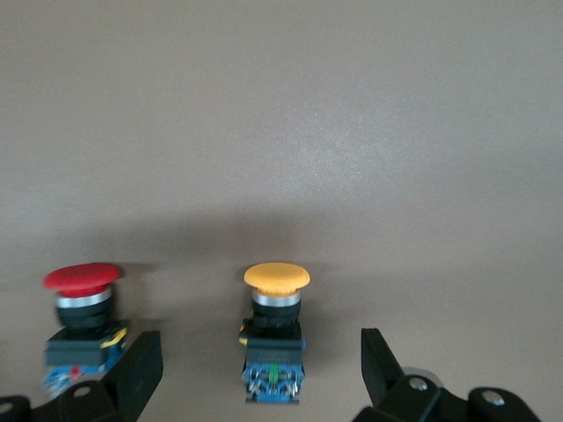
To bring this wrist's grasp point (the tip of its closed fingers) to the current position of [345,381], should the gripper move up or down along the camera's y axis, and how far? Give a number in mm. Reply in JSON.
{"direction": "down", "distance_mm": 55}

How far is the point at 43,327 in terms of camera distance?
8.72 inches

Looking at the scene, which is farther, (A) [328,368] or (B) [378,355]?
(A) [328,368]

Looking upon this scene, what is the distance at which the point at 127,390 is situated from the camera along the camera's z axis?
11.7 cm

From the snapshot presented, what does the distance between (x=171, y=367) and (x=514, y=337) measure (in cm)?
23.2

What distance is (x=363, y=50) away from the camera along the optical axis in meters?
0.214

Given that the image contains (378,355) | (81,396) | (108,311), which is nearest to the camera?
(81,396)

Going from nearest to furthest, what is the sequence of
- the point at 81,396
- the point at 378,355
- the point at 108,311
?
the point at 81,396 < the point at 378,355 < the point at 108,311

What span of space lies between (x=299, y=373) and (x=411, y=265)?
99 millimetres

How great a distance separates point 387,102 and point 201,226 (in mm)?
143

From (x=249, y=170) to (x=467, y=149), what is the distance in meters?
0.142

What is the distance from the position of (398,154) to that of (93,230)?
202 mm

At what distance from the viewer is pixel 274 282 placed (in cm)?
19.8

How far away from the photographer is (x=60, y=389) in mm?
197

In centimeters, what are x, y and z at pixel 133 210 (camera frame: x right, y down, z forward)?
(-9.7, -0.1, 21.8)

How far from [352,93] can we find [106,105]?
155mm

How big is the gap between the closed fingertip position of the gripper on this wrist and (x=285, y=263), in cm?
6.5

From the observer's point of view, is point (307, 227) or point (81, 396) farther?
point (307, 227)

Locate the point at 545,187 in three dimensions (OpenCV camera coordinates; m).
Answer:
(0.173, -0.016, 0.222)

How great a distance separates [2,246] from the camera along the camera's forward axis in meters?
0.217

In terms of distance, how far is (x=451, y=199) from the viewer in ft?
0.727

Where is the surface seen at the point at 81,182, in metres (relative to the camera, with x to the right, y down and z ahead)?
(-0.129, -0.019, 0.216)

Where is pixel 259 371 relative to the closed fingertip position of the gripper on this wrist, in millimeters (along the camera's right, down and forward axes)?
(-4, 34, 36)

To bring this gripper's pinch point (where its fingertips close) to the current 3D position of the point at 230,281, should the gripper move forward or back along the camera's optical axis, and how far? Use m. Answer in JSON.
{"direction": "forward", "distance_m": 0.059}

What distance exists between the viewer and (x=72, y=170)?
21.5 cm

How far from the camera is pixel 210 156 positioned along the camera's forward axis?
21.7 cm

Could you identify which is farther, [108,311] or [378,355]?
[108,311]
